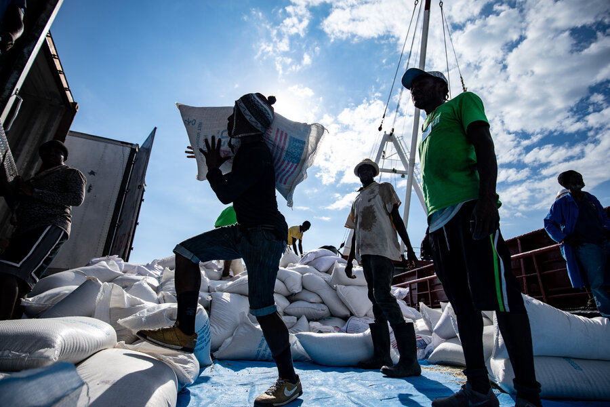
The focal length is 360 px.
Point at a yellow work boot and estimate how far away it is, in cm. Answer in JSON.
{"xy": [170, 338], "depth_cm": 172.8}
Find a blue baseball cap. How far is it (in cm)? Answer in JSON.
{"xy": [419, 72], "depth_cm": 213.1}
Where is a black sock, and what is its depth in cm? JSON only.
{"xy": [278, 344], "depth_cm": 181.1}
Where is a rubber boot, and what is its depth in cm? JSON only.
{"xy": [404, 353], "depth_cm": 252.7}
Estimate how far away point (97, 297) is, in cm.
238.7
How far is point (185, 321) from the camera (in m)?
1.790
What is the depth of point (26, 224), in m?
2.317
